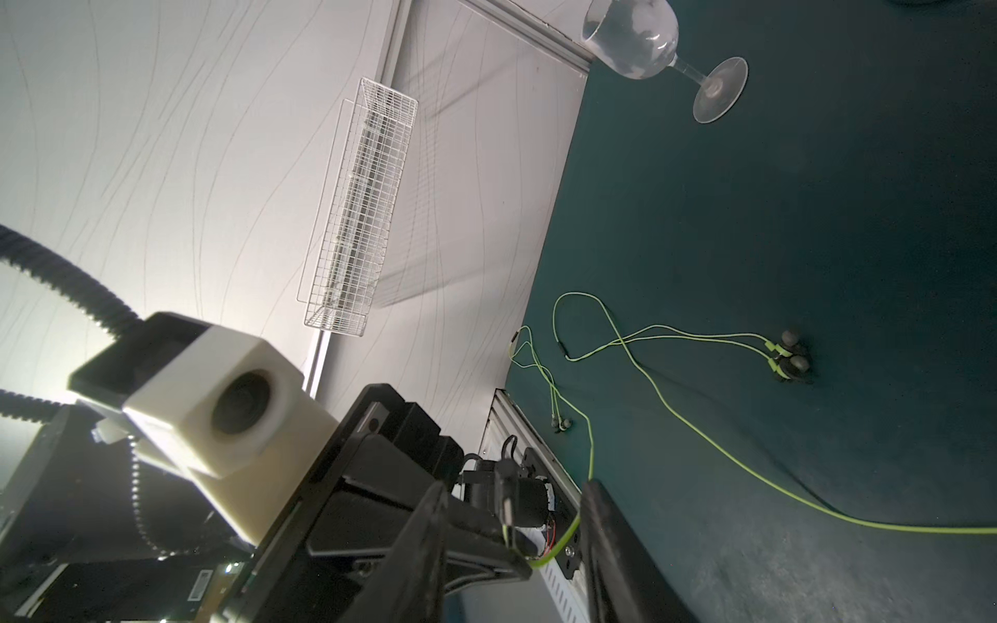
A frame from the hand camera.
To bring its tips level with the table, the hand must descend 0.271 meters.
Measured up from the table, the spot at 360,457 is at 0.306 meters.
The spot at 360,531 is 0.300 meters above the table.
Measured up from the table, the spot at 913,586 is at 0.000 meters.
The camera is 0.320 meters above the table.
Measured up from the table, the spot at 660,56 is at 0.102 meters.
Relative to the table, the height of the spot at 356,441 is 0.308 meters.
